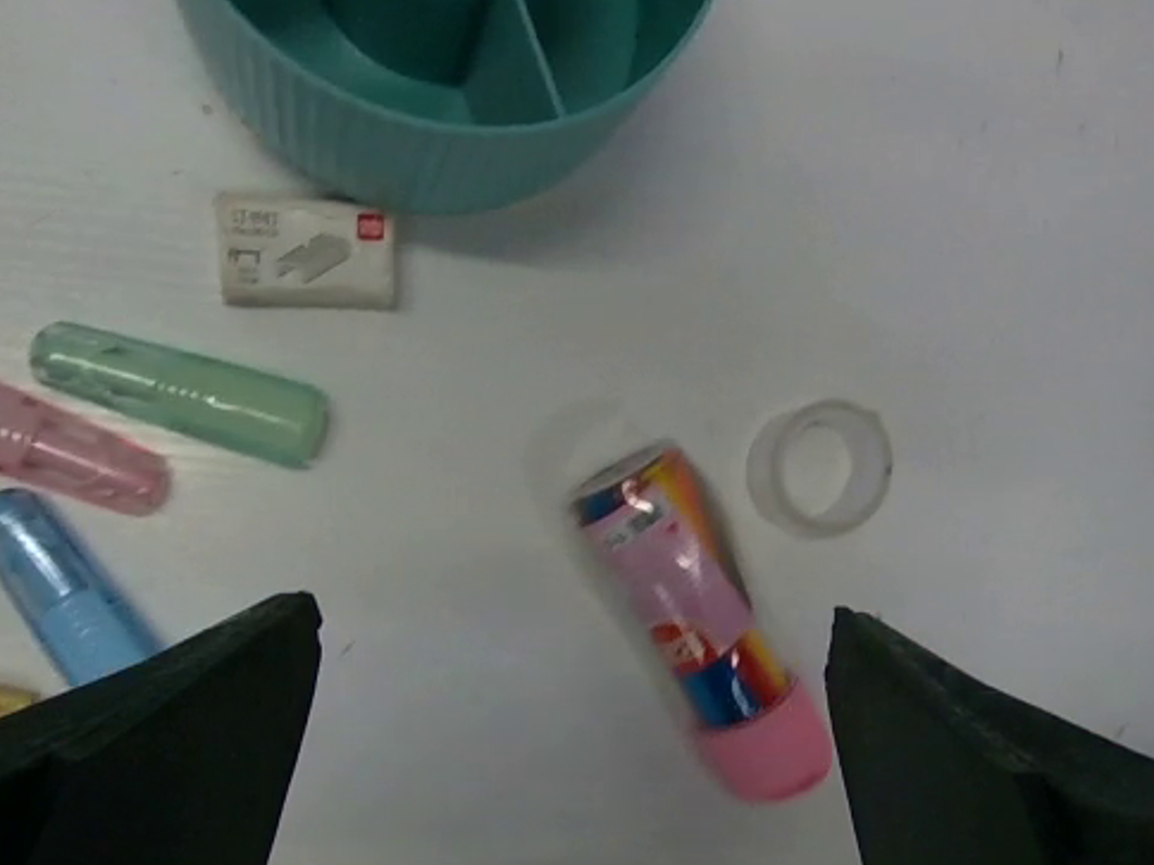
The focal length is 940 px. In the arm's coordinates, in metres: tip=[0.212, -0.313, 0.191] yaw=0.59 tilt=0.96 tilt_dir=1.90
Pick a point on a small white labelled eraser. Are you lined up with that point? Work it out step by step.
Small white labelled eraser: pixel (294, 251)
Where the gripper would land if lowered straight down: (404, 584)
Gap right in the picture ≈ -0.038 m
Gap up in the picture ≈ 0.104 m
Picture right, in the arm's axes = (cos(yaw), sin(yaw)) = (cos(0.59), sin(0.59)) = (0.831, 0.556)
Picture up, in the arm's axes = (-sin(yaw), cos(yaw)) = (-0.556, 0.831)
Move = gap right × picture right + gap up × picture up = -0.038 × (0.831, 0.556) + 0.104 × (-0.556, 0.831) = (-0.089, 0.065) m
Target = tip + move = (0.212, -0.313) + (-0.089, 0.065) = (0.123, -0.248) m
Distance to move = √((-0.089)² + 0.065²) = 0.110 m
Lined up (within 0.02 m)? 0.110 ≥ 0.02, so no
